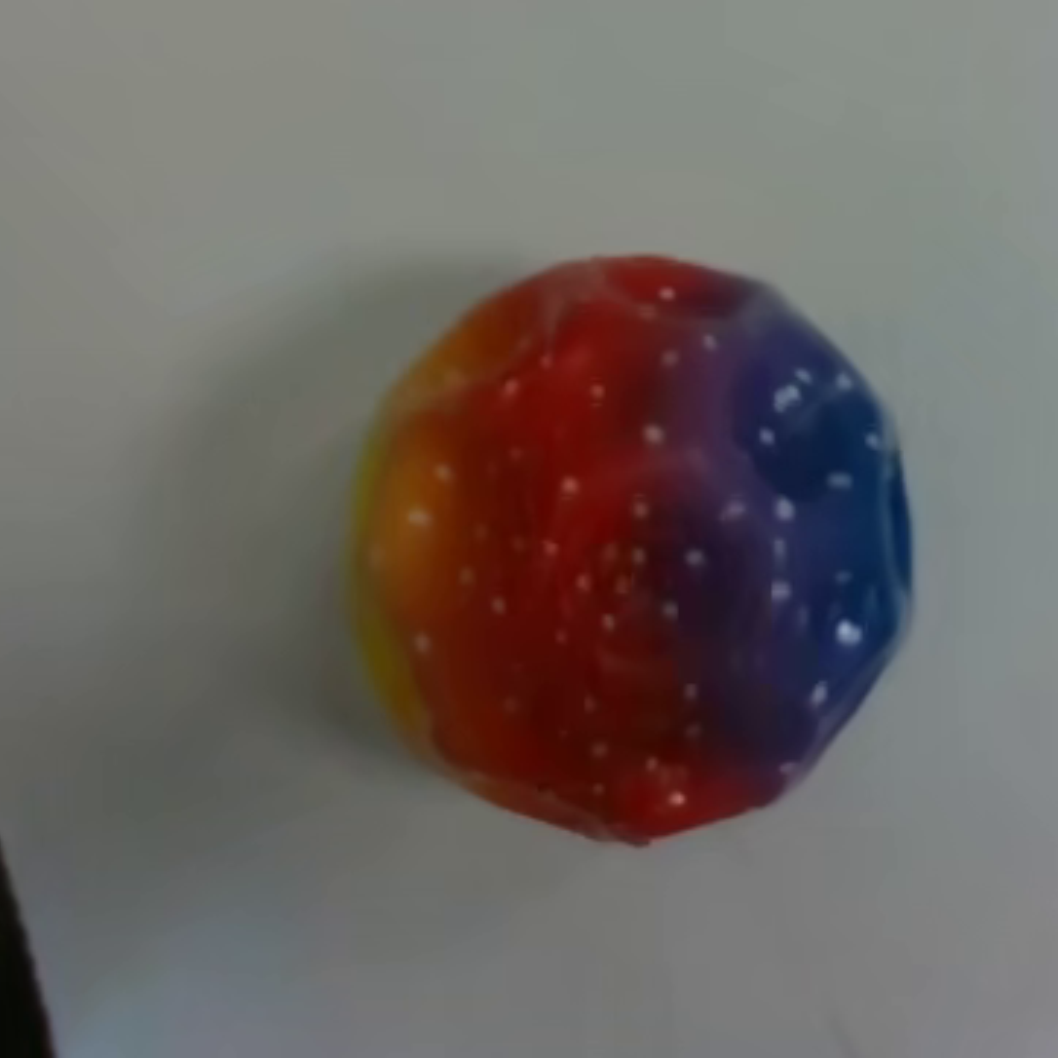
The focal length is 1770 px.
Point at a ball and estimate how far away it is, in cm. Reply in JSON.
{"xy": [632, 545], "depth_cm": 16.2}
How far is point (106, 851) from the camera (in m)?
0.223
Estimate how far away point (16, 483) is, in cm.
22.3
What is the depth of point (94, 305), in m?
0.225
